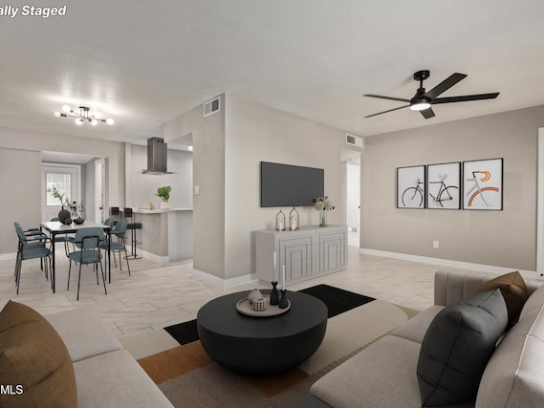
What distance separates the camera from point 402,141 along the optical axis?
6.45 m

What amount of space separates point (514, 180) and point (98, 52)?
6.28 metres

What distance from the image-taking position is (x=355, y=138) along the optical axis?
674 cm

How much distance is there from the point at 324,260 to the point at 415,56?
3.13m

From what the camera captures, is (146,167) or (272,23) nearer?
(272,23)

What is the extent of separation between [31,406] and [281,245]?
3.52 m

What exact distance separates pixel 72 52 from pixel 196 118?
204 centimetres

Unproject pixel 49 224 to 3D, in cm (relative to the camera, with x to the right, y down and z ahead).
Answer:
(-388, 35, 507)

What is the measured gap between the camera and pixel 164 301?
143 inches

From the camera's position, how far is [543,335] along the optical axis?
1.08 metres

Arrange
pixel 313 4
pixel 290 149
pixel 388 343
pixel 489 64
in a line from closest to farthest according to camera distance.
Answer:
pixel 388 343
pixel 313 4
pixel 489 64
pixel 290 149

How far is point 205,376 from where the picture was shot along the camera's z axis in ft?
6.67

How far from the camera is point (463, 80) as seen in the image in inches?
151

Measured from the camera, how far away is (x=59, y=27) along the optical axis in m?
2.54

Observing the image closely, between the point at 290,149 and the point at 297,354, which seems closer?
the point at 297,354

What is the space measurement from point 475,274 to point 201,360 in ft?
7.12

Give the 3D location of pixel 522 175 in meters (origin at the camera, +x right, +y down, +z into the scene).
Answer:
(4.08, -0.47, 5.06)

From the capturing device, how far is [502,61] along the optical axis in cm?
337

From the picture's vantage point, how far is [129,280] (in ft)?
15.1

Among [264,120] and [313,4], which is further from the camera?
[264,120]

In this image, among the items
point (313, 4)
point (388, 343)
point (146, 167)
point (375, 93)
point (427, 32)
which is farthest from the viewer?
point (146, 167)

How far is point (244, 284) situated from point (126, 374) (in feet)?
10.3

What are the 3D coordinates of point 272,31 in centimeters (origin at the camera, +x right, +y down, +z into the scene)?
(0, -155, 269)
